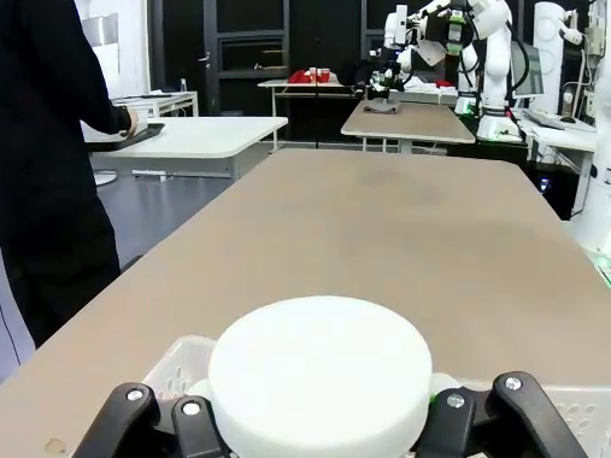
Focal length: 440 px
- proximity winner the spot at 145,104 vs the white cap at pixel 318,379: The white cap at pixel 318,379
- measured depth of the spot at 83,230: 0.94 m
- range to the spot at 139,182: 3.97 m
- closer one (the spot at 83,392, the spot at 260,25): The spot at 83,392
- the spot at 351,66 camera depth: 4.22 m
